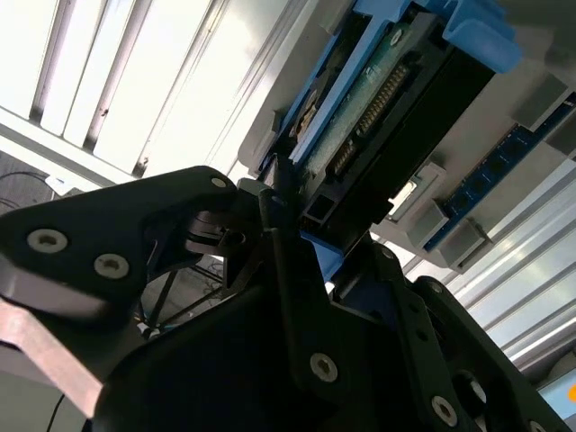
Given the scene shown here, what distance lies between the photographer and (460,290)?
1.102 ft

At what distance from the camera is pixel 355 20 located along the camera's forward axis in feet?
0.553

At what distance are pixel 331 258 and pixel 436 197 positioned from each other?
0.616 feet

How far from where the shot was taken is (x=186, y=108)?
0.254m

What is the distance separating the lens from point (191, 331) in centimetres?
6.7

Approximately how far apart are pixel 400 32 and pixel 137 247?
0.308ft

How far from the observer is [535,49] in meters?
0.115

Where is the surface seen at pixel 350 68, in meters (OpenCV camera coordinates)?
(0.023, -0.052, 0.127)

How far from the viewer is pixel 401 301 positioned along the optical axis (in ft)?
0.309

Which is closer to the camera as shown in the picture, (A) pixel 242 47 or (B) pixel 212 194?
(B) pixel 212 194

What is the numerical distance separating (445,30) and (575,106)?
7.40 inches

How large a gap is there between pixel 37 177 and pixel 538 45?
147.3cm

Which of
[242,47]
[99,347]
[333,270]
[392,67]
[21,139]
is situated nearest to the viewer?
[99,347]

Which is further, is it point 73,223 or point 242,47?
point 242,47

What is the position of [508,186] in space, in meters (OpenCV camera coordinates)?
(0.169, -0.021, 0.268)

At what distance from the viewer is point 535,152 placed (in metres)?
0.253

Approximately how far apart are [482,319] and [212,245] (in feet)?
1.124

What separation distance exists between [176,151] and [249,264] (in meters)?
0.195

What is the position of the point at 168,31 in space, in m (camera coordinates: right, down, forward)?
(-0.076, -0.118, 0.228)

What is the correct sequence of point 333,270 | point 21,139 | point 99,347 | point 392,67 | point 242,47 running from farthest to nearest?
point 21,139
point 242,47
point 333,270
point 392,67
point 99,347

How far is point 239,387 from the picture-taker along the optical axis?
0.203 ft

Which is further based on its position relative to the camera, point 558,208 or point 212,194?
point 558,208

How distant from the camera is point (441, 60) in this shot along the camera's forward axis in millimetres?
87
